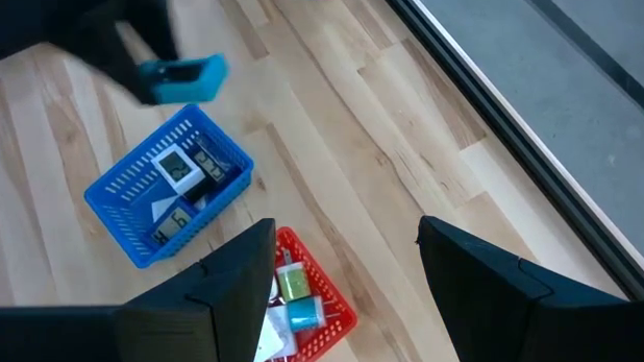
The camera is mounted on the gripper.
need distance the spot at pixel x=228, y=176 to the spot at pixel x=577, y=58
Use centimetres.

roughly 171.7cm

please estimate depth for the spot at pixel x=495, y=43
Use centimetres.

Estimated at 152.3cm.

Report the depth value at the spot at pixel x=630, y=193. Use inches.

Somewhere near 49.8in.

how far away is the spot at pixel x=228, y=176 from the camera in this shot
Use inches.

About 15.7in from the camera.

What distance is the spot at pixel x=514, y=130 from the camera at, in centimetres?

39.6cm or so.

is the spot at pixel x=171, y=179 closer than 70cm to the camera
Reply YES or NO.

YES

